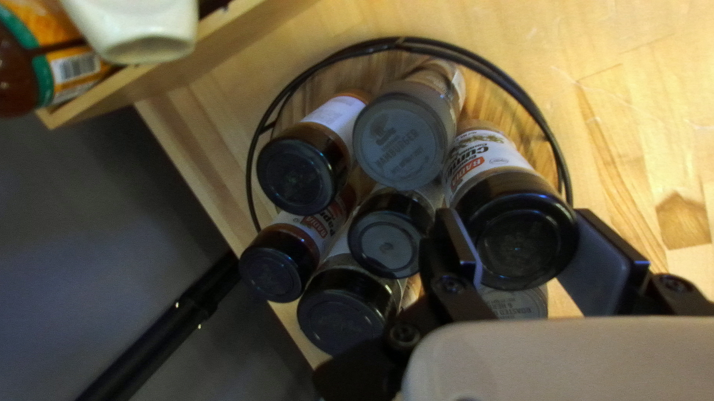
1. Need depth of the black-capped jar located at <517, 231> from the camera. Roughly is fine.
Roughly 6 inches.
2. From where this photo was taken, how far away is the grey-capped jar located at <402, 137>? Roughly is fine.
Roughly 7 inches.
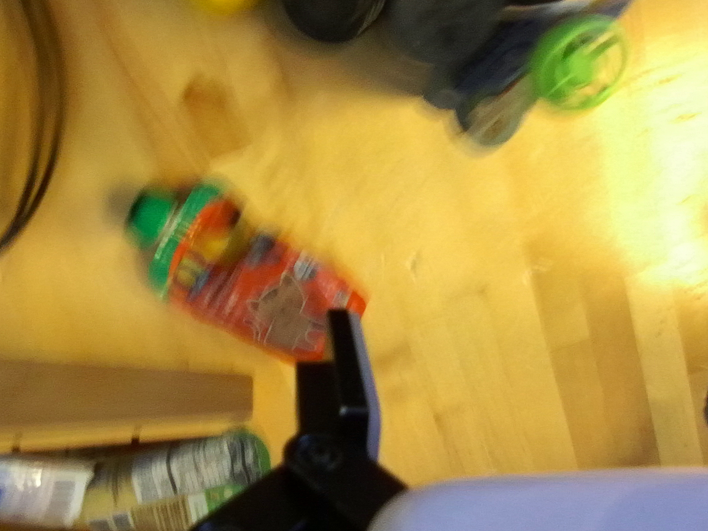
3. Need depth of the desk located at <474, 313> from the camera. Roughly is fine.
Roughly 17 inches.
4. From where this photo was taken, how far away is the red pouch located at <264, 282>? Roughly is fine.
Roughly 15 inches.
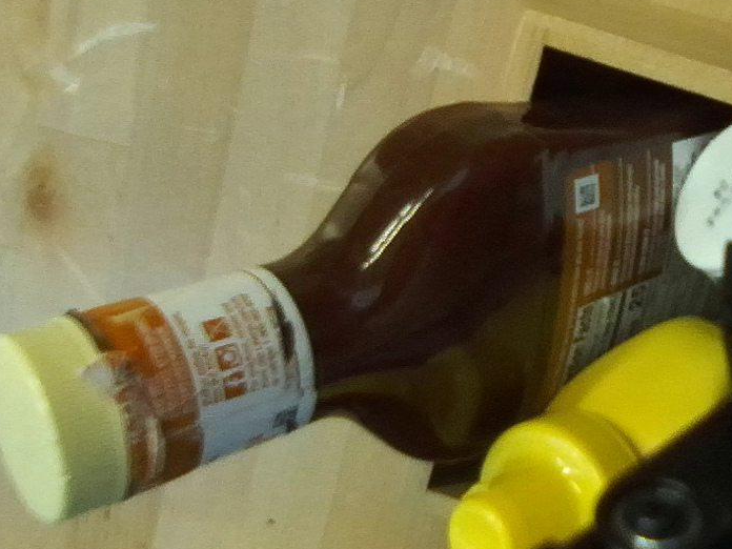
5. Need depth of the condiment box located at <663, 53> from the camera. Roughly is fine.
Roughly 10 inches.
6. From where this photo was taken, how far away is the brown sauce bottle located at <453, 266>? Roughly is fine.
Roughly 9 inches.
